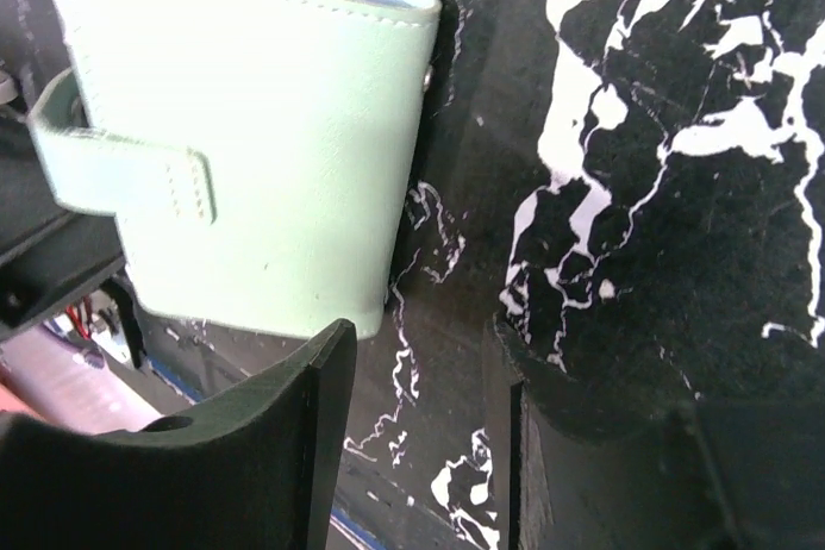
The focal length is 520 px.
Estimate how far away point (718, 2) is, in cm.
8.8
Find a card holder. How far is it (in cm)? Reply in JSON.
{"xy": [244, 80], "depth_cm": 11.2}
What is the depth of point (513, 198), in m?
0.128
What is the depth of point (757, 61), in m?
0.089
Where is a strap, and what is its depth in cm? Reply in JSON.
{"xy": [114, 174], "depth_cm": 12.5}
